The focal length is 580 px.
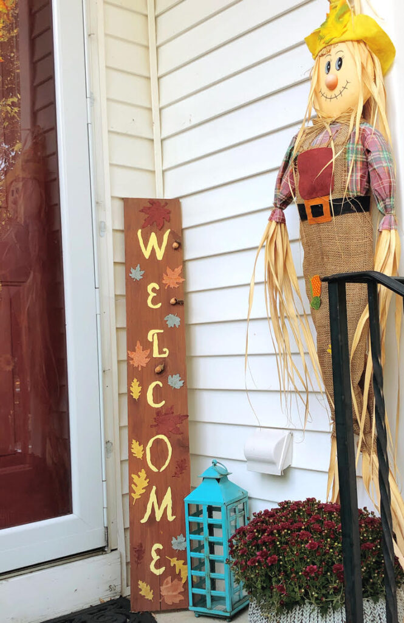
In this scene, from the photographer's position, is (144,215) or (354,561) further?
(144,215)

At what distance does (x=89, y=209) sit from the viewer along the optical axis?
7.02 feet

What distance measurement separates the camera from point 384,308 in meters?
1.52

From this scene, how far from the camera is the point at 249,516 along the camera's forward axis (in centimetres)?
203

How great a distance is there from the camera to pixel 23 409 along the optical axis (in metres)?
1.98

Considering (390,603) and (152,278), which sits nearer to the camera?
(390,603)

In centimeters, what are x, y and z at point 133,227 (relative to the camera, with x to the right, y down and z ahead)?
(-26, -32, 220)

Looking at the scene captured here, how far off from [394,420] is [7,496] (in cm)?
125

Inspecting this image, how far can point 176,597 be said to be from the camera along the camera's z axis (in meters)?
2.01

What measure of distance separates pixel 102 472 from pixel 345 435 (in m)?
1.25

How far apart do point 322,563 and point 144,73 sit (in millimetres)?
1937

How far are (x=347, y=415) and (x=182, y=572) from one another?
1.25m

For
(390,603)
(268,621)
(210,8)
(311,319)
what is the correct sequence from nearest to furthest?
1. (390,603)
2. (268,621)
3. (311,319)
4. (210,8)

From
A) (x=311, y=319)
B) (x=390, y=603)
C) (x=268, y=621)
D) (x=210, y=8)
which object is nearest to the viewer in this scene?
(x=390, y=603)

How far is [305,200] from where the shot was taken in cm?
164

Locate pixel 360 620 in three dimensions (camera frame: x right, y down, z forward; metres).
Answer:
(0.29, 0.56, 1.06)

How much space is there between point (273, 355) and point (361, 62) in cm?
92

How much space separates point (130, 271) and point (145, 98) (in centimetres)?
76

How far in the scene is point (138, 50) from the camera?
2.37m

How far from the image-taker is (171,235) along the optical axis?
2.25 meters

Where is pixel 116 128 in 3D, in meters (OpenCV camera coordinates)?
(-0.33, -0.71, 2.26)

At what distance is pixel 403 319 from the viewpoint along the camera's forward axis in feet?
5.08

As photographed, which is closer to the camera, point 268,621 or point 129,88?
point 268,621
